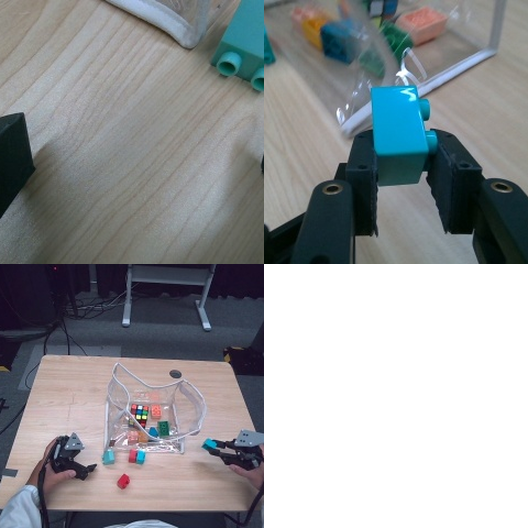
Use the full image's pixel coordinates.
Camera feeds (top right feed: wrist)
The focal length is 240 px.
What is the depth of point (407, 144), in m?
0.087
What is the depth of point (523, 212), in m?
0.058
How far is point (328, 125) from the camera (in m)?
0.198
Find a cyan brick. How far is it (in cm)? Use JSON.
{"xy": [398, 132], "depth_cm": 8.9}
